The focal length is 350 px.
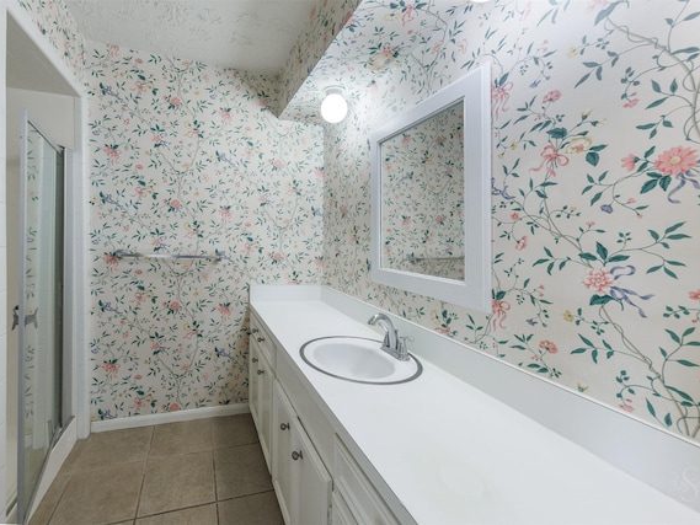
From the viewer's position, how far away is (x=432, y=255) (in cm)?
135

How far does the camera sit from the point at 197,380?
235cm

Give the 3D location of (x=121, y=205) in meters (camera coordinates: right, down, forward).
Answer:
(-1.39, -0.34, 2.14)

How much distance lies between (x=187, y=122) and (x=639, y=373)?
2492 mm

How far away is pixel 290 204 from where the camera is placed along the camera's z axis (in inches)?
97.3

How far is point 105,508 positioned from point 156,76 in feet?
7.71

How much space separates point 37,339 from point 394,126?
1846 mm

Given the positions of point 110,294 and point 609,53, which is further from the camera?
point 110,294

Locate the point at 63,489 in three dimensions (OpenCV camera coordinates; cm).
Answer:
(-139, 110, 170)

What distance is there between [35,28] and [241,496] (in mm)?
2222

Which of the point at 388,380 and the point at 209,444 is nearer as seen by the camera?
the point at 388,380

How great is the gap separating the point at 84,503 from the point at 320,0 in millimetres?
2535

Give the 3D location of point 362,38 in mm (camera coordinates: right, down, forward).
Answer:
(46, -865, 1369)

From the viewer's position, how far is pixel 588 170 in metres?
0.80

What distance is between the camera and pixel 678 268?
66cm

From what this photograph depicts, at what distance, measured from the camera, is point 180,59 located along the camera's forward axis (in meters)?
2.23

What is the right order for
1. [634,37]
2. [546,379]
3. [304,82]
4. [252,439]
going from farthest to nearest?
[252,439] → [304,82] → [546,379] → [634,37]

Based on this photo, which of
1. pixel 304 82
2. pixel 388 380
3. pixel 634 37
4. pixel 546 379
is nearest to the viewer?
pixel 634 37

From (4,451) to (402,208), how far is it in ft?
5.45

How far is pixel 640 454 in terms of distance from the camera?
2.28ft

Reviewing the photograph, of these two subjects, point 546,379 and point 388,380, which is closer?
point 546,379

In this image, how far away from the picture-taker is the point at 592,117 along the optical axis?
2.61ft

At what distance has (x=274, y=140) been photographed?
242cm
